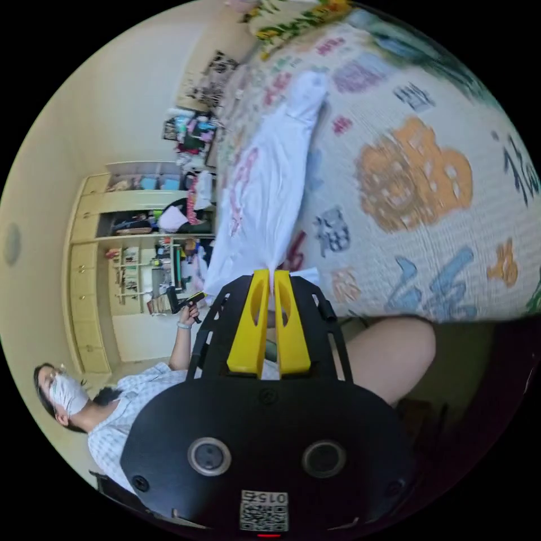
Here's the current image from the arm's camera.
[request] So how far is point (367, 172) from point (318, 354) (m)?
[reply] 0.301 m
[request] Which is nearer in depth, point (145, 217) or point (318, 354)?
[reply] point (318, 354)
[request] Which one is more distant from the lens: point (367, 172) or point (163, 196)?
[reply] point (163, 196)
[request] Find the distance between point (133, 326) and the camera. I need it in m.
[reply] 2.272 m
[request] Point (342, 238) vs point (390, 208): is the first one nearer the camera? (yes/no)
[reply] no
[request] Based on this photo, what's the distance between point (390, 208) and point (145, 217) (m)?
[reply] 3.282 m
